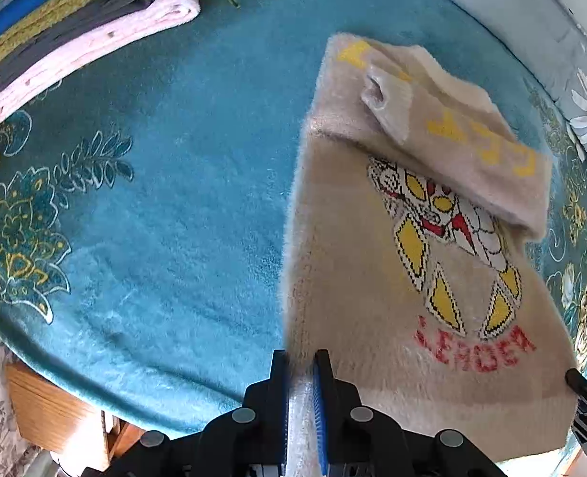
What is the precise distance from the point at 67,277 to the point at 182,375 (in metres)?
0.155

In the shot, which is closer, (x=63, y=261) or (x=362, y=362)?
(x=362, y=362)

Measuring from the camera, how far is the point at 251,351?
0.263 meters

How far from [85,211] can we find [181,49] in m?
0.199

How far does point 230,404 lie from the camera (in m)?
0.255

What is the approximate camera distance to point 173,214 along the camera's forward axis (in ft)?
0.835

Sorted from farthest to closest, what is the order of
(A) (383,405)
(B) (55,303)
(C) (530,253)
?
(C) (530,253) > (B) (55,303) > (A) (383,405)

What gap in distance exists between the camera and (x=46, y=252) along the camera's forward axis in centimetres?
22.2

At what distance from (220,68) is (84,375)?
1.155ft

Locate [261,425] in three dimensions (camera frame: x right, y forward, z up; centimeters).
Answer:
(-0.9, 7.0, -5.2)

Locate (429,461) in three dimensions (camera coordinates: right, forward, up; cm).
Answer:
(3.7, 5.4, -5.7)

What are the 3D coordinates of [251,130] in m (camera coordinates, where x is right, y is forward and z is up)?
(-0.041, 0.273, 0.107)

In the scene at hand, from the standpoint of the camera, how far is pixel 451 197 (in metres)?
0.255

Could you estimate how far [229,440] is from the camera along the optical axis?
0.197 ft

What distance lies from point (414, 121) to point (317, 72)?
122mm

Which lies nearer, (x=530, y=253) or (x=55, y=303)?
(x=55, y=303)

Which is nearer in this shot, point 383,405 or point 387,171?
point 383,405

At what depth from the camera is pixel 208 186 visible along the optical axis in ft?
0.862

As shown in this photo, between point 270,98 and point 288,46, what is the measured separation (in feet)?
0.259

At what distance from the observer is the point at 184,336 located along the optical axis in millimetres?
250

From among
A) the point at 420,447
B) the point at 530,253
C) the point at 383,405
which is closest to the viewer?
the point at 420,447

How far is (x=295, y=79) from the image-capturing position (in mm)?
285

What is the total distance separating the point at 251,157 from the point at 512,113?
0.428 meters
